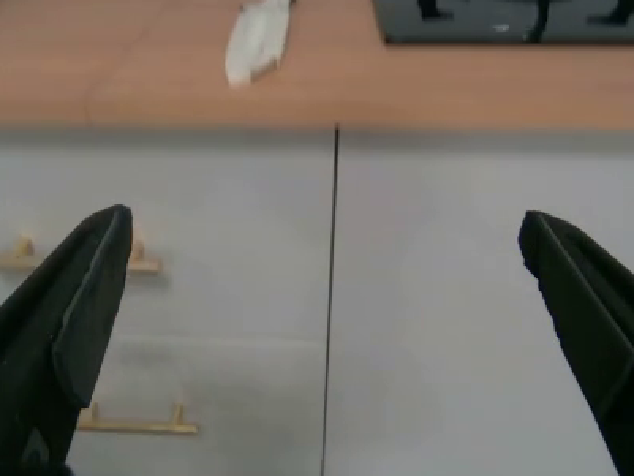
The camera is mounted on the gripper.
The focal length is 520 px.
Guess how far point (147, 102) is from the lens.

about 29.0 centimetres

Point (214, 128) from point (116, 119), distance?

about 5.6 centimetres

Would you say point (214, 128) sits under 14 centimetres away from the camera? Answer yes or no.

no

